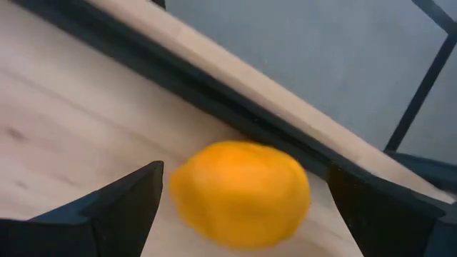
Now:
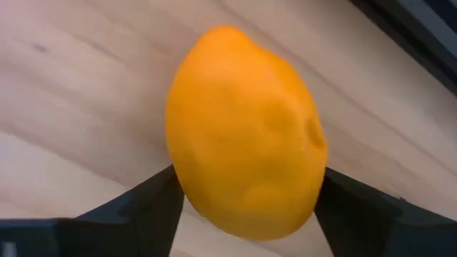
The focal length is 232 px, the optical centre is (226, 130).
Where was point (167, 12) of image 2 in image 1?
[115, 140]
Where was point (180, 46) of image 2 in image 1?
[125, 162]
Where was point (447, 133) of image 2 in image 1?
hidden
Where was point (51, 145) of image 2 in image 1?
hidden
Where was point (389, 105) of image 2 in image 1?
hidden
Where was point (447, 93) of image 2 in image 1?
hidden
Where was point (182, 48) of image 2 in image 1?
[127, 163]
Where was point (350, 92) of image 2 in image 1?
hidden
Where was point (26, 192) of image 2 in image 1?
out of view
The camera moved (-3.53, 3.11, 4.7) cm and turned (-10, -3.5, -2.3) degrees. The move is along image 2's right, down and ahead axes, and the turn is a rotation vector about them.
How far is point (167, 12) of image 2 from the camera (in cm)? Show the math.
Match in image 1: (115, 140)
Lens distortion: small
Without the rotation = (115, 140) rotated by (10, 3.5, 2.3) degrees = (132, 95)
Parallax in y = 95 - 12 = 83 px
Pixels from centre = 95 - 130 = -35 px
Depth = (focal length * move down - pixels from centre * move ahead) / parallax = (232 * 3.11 - (-35) * 4.7) / 83 = (721.52 - (-164.5)) / 83 = 886.02 / 83 = 10.7 cm
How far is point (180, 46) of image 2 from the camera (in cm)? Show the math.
Match in image 1: (125, 162)
Lens distortion: small
Without the rotation = (125, 162) rotated by (10, 3.5, 2.3) degrees = (142, 117)
Parallax in y = 117 - 46 = 71 px
Pixels from centre = 117 - 130 = -13 px
Depth = (focal length * move down - pixels from centre * move ahead) / parallax = (232 * 3.11 - (-13) * 4.7) / 71 = (721.52 - (-61.1)) / 71 = 782.62 / 71 = 11.0 cm
